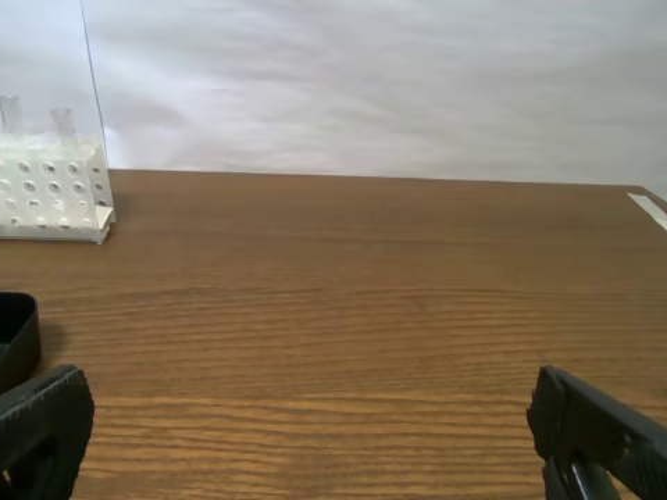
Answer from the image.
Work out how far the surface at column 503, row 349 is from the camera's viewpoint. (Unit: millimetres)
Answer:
Approx. 368 mm
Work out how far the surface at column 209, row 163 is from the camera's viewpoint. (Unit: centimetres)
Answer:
Approx. 60.6 cm
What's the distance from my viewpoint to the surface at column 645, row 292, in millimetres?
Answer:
Approx. 459 mm
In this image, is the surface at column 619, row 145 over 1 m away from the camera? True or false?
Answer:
False
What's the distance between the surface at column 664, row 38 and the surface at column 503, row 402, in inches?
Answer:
Approx. 21.2 in
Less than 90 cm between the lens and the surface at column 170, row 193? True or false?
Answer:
True
